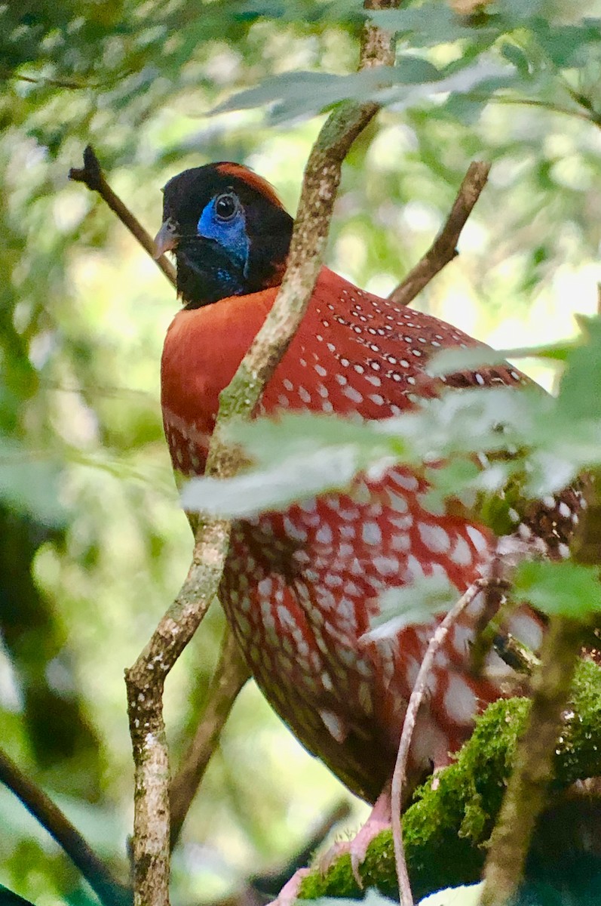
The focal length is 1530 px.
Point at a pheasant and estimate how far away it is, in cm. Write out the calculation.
Position in the image: (330, 537)
Edges: (222, 167), (412, 787)
Apparent span = sqrt((412 - 222)^2 + (787 - 167)^2) = 648 px
Real span: about 34.0 cm
Depth = focal length * real span / apparent span = 1530 * 34.0 / 648 = 80.3 cm
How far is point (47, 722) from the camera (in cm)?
100.2
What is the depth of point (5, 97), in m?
0.851
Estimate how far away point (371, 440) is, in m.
0.443
